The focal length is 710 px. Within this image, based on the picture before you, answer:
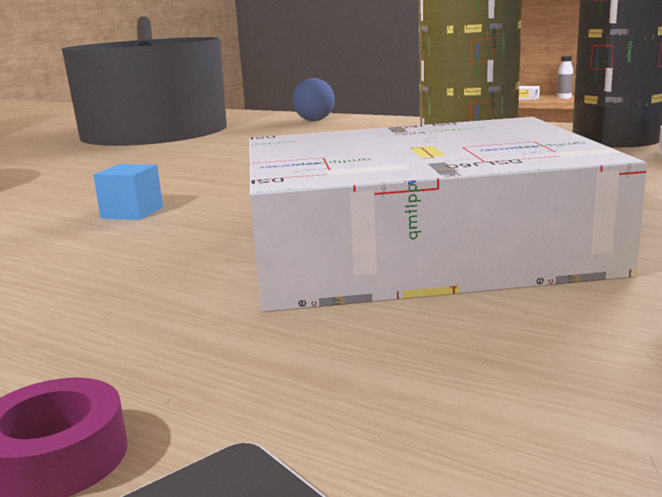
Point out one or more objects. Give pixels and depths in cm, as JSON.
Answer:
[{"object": "ball", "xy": [313, 99], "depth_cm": 93.3}, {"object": "block", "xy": [128, 191], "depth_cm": 55.4}, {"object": "pot", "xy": [146, 89], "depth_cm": 84.8}, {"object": "box", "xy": [438, 211], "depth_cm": 37.2}]

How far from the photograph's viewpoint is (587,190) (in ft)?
1.238

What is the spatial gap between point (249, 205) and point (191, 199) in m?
0.062

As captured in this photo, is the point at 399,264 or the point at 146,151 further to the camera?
the point at 146,151

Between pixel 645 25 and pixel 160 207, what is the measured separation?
478 mm

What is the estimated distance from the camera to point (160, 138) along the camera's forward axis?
2.860 feet

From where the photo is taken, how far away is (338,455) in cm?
25.8

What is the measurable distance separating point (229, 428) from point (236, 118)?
2.643 ft

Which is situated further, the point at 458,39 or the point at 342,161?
the point at 458,39

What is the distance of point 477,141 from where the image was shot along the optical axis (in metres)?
0.451

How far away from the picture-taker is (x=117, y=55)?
0.832 meters

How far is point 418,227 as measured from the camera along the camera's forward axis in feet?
1.226

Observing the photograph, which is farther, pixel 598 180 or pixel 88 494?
pixel 598 180

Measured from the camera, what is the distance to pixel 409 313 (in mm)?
369

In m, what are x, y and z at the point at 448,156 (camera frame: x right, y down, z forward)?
(0.068, -0.054, 0.415)

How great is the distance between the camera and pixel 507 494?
0.764 ft

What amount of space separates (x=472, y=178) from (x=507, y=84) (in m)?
0.272

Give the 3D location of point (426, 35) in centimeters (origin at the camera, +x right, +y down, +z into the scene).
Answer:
(8.2, -18.3, 61.0)
